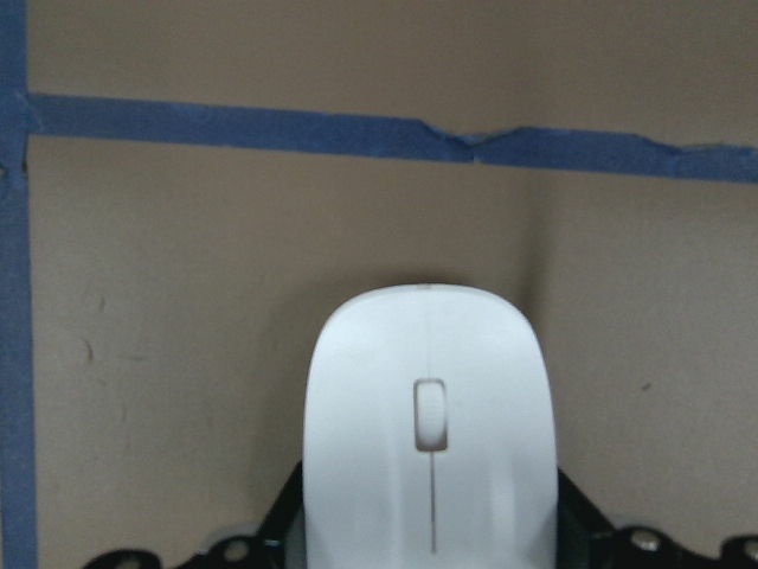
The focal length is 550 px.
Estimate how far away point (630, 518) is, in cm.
15.1
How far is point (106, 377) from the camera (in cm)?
14.6
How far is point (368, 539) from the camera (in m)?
0.12
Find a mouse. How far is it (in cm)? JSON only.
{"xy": [430, 467], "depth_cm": 12.4}
